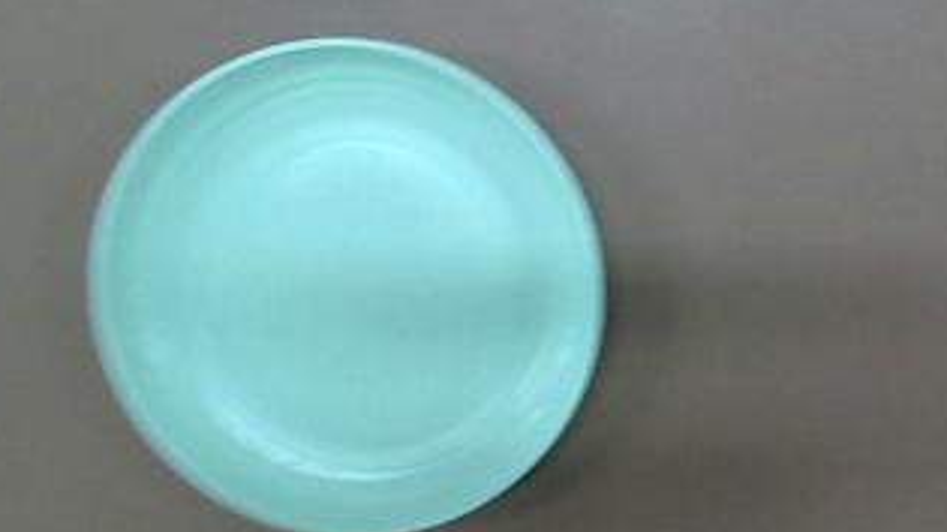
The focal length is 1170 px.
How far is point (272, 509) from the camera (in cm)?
46.9
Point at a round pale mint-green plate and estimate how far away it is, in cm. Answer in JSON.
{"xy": [347, 259], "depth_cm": 47.0}
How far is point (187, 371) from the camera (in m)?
0.47
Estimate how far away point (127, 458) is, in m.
0.49
